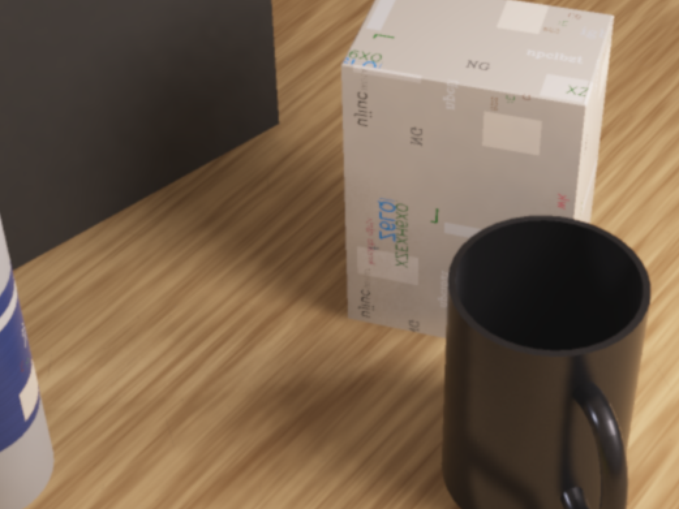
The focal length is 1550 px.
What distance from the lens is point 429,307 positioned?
0.711 meters

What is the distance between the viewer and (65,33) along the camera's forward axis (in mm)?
705

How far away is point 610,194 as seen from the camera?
79.3 centimetres

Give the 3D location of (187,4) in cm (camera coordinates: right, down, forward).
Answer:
(-7.4, -12.1, 74.8)

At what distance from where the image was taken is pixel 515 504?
625 mm

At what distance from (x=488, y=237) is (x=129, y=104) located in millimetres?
226

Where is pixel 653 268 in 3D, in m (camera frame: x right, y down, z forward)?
(0.152, 0.007, 0.753)

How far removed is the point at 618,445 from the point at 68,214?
1.068ft

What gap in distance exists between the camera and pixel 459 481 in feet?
2.101

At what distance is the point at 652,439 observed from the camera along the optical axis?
0.676 meters

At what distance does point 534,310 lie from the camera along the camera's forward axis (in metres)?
0.651

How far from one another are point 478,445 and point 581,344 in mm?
74

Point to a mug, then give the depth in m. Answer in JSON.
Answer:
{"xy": [542, 397], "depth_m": 0.579}

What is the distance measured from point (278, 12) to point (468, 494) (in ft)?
1.252

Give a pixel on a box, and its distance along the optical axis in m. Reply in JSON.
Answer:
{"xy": [460, 136], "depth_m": 0.637}

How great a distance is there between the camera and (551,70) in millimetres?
624

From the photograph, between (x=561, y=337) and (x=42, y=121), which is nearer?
(x=561, y=337)
